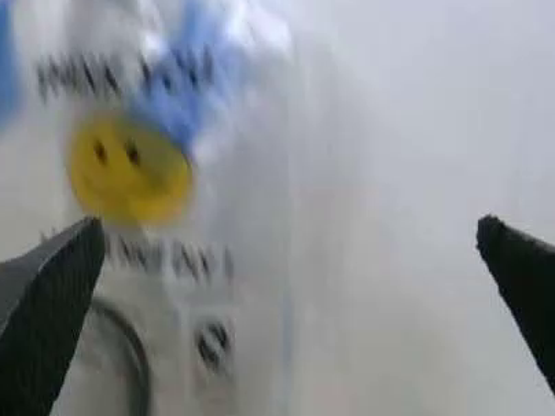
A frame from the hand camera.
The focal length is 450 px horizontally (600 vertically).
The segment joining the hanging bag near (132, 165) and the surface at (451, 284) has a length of 0.332m.
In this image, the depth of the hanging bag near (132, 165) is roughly 0.439m.
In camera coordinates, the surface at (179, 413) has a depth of 0.495m.
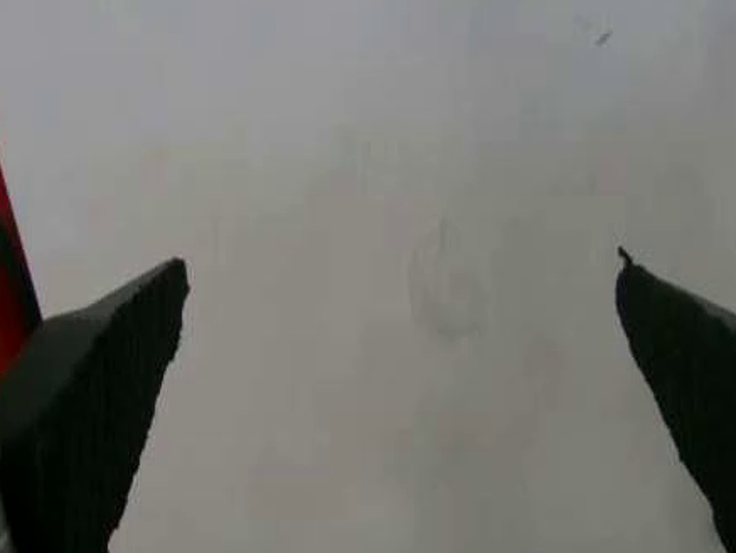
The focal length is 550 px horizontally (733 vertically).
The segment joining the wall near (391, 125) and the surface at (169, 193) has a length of 0.197m.
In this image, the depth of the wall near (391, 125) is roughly 0.438m.
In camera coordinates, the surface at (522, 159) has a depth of 0.435m.
